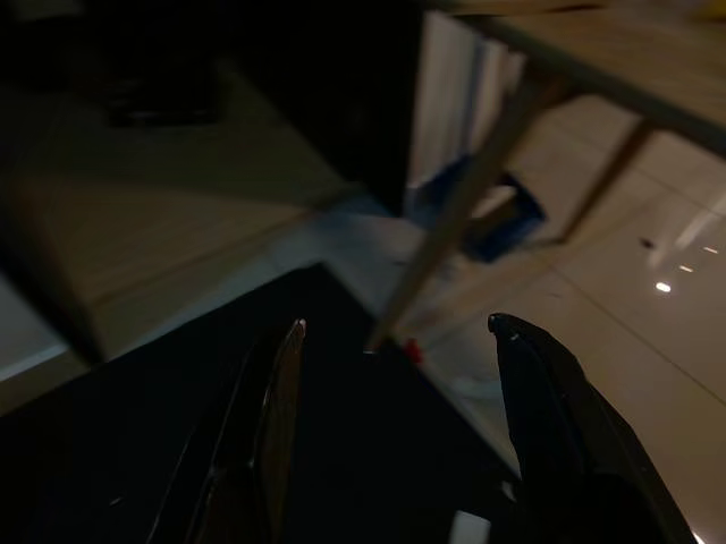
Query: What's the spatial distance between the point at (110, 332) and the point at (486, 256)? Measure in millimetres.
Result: 827
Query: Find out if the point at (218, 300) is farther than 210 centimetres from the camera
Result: no
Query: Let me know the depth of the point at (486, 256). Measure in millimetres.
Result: 1073
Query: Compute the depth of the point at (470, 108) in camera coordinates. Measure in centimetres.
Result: 104.9
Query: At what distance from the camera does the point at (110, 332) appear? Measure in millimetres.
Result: 934
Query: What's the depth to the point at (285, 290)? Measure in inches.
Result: 39.3
